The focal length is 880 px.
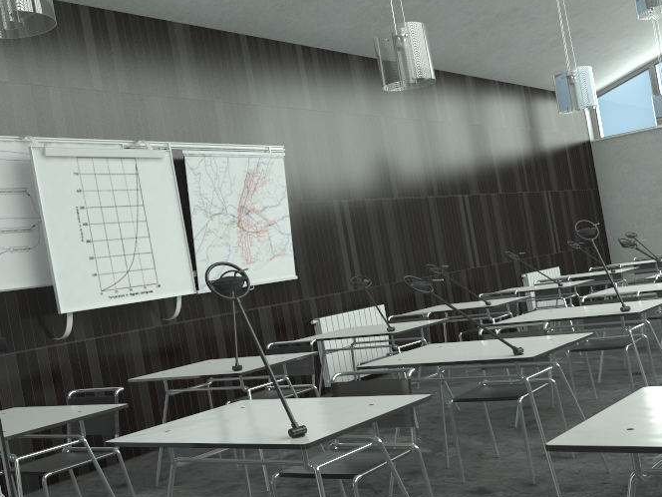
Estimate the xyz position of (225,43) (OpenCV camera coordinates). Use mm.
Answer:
(-901, -1754, 7641)

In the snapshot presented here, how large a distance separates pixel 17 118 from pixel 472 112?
255 inches

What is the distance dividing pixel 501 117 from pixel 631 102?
339 cm

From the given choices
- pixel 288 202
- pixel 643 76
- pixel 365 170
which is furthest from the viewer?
pixel 643 76

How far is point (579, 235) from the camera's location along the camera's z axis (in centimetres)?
512

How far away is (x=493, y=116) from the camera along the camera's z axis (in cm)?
1148

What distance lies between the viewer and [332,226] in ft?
27.5

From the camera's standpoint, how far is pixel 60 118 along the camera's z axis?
20.1 ft

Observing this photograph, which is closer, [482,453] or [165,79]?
[482,453]

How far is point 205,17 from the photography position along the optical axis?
7327 mm

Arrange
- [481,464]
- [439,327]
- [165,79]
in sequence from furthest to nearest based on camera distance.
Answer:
1. [439,327]
2. [165,79]
3. [481,464]

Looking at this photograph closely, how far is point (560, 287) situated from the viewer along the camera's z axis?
8.09 m

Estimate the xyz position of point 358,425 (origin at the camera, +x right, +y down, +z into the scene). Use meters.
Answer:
(0.08, 0.53, 2.64)

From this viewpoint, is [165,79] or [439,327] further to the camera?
[439,327]

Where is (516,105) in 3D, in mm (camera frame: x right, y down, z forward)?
(2537, -1949, 12124)

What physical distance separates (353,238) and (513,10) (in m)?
3.23

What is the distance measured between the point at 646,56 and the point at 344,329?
8.89 meters

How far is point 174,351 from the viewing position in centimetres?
660

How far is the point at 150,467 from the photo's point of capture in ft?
18.9

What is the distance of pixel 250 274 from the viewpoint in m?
7.28

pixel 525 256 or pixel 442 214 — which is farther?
pixel 525 256

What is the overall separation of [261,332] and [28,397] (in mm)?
2252

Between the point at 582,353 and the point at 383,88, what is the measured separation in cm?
366
